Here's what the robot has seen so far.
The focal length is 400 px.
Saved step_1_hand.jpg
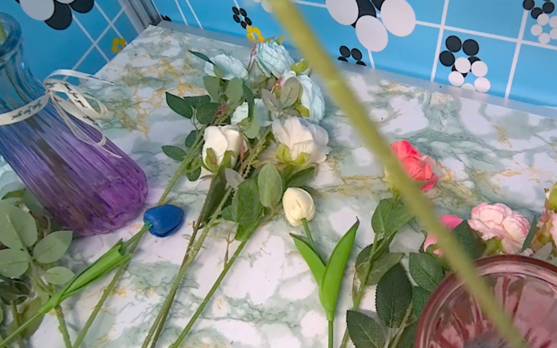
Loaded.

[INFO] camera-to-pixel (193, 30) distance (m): 0.815
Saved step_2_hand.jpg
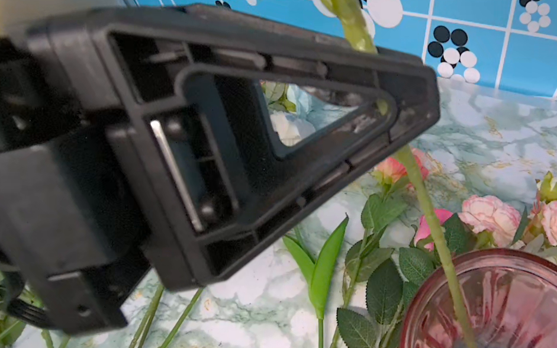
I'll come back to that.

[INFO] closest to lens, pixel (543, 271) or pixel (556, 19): pixel (543, 271)
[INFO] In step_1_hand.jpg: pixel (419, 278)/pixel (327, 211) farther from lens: pixel (327, 211)
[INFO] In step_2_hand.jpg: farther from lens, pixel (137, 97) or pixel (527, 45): pixel (527, 45)
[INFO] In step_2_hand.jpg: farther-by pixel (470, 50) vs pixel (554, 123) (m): 0.079
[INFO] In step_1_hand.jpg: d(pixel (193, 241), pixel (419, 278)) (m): 0.274
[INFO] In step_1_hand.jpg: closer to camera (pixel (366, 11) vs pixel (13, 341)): pixel (13, 341)
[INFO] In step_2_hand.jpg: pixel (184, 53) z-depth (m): 0.106
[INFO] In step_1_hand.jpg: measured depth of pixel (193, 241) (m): 0.511
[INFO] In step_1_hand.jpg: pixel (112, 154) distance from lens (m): 0.540
